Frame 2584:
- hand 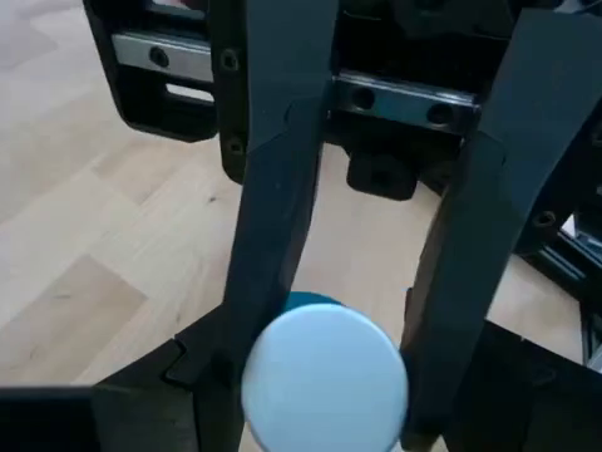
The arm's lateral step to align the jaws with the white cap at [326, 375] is 0.6 centimetres left.
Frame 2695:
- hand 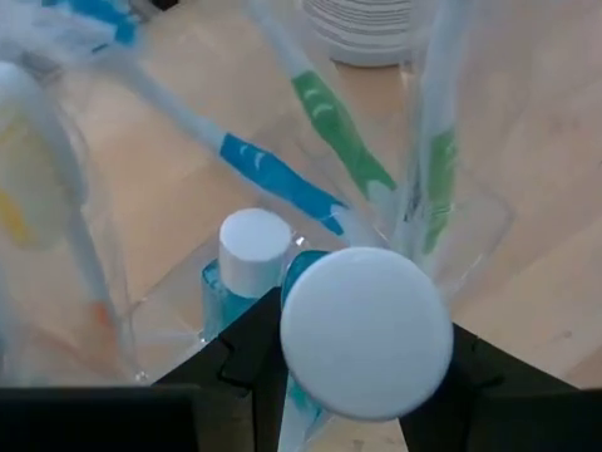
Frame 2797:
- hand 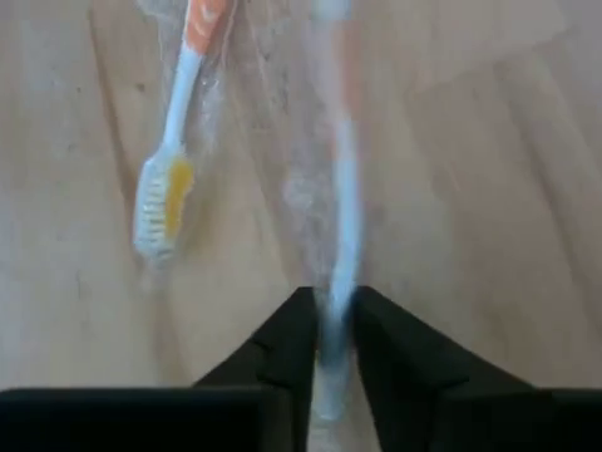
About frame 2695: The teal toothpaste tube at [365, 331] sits 4.3 centimetres from the gripper's fingertips.
